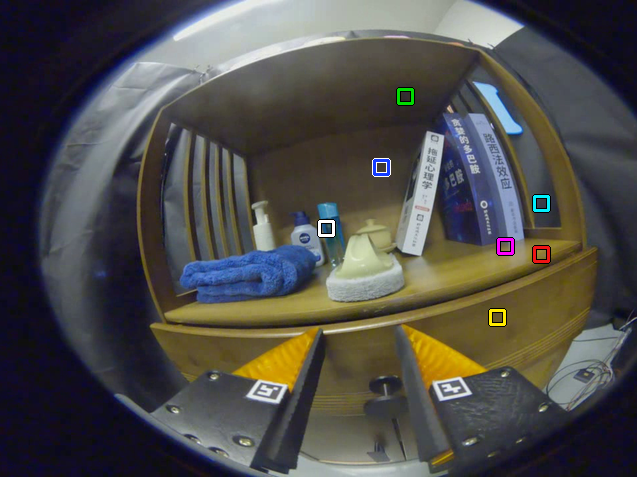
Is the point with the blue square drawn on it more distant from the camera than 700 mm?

No

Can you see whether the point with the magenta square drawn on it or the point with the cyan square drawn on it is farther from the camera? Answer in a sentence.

The point with the cyan square drawn on it is further.

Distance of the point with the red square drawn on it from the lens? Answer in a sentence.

I'd say 132 mm.

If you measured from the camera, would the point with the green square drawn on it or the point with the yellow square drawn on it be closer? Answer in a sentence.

The point with the yellow square drawn on it is in front.

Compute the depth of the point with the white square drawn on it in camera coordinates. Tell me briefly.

Estimated at 438 mm.

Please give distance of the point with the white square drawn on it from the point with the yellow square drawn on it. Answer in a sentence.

They're about 356 mm apart.

